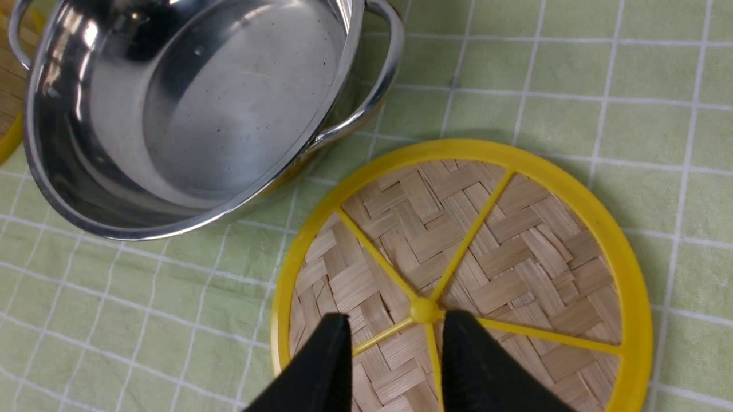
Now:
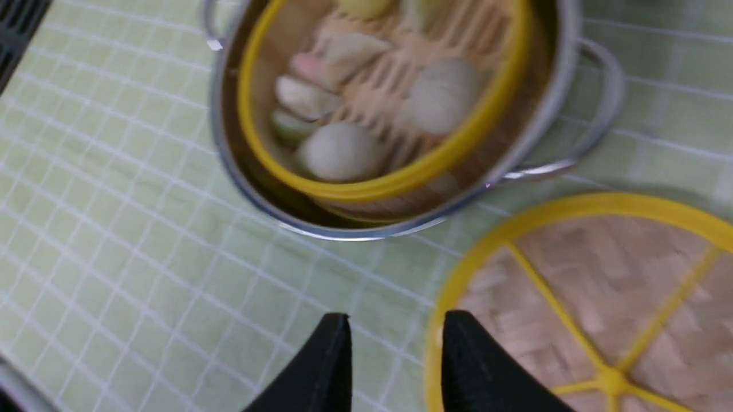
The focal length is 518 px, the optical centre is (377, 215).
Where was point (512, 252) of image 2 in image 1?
[340, 216]
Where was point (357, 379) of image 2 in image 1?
[211, 381]
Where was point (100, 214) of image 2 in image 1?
out of view
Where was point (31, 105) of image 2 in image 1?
out of view
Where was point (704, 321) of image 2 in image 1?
[506, 239]
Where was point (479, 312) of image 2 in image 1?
[315, 279]
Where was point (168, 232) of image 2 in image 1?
[8, 275]
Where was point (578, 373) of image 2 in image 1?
[401, 313]
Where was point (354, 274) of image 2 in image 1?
[199, 275]
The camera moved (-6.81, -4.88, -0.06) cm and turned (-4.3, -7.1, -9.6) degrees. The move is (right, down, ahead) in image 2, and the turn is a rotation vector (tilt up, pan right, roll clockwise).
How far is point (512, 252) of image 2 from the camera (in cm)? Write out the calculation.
Match in image 1: (340, 216)
Lens distortion: small
Corrected for the turn = (340, 216) rotated by (4.3, 7.1, 9.6) degrees = (408, 176)
Shift in x = 408 - 512 = -104 px
Pixels from centre = 408 - 377 = 31 px
Depth = (focal length · move right - pixels from centre · move ahead) / shift = (518 · (-6.81) - 31 · (-0.06)) / (-104) = (-3527.58 - (-1.86)) / (-104) = -3525.72 / (-104) = 33.9 cm
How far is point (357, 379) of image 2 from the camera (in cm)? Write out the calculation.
Match in image 1: (211, 381)
Lens distortion: small
Corrected for the turn = (211, 381) rotated by (4.3, 7.1, 9.6) degrees = (261, 311)
Shift in x = 261 - 357 = -96 px
Pixels from centre = 261 - 377 = -116 px
Depth = (focal length · move right - pixels from centre · move ahead) / shift = (518 · (-6.81) - (-116) · (-0.06)) / (-96) = (-3527.58 - 6.96) / (-96) = -3534.54 / (-96) = 36.8 cm
